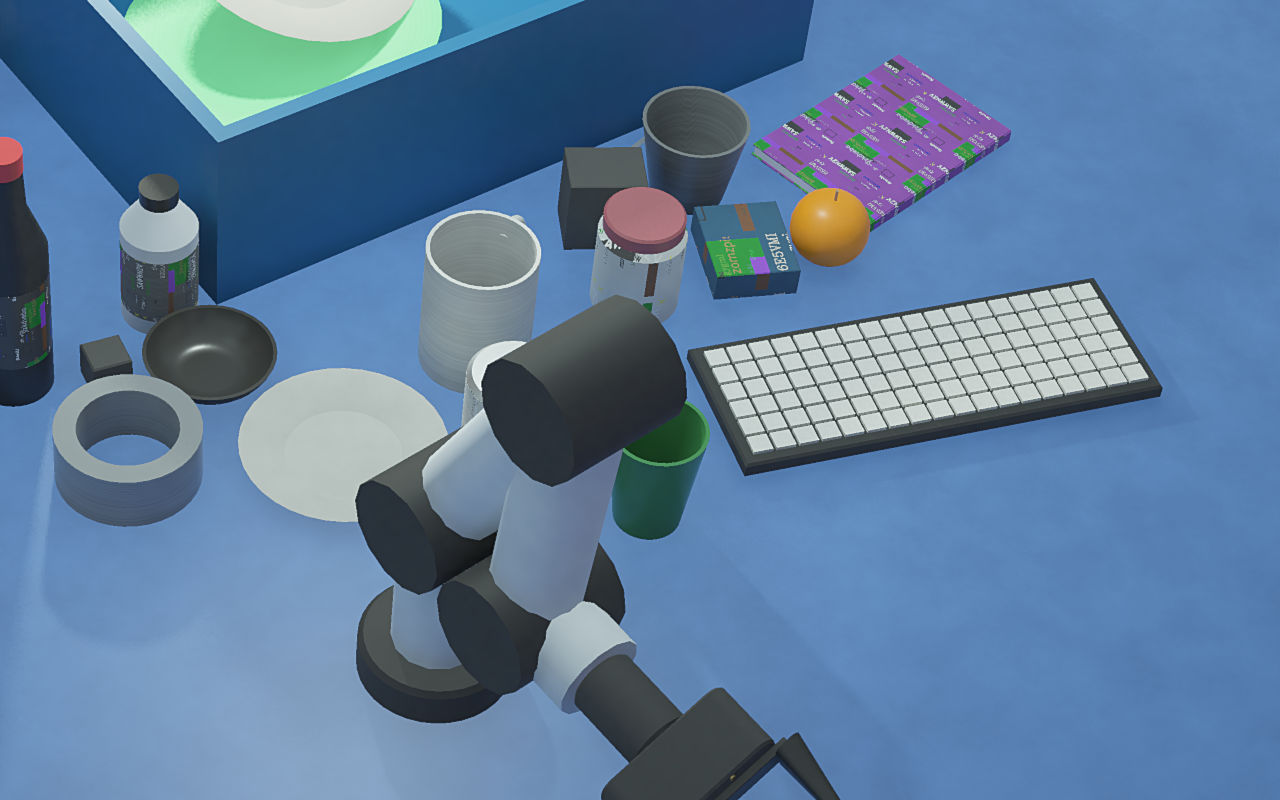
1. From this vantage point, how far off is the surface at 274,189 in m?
It's roughly 2.37 meters from the lens.
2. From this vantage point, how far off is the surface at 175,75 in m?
It's roughly 2.35 meters from the lens.
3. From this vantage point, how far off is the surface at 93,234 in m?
It's roughly 2.46 meters from the lens.
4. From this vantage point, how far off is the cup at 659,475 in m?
It's roughly 2.23 meters from the lens.
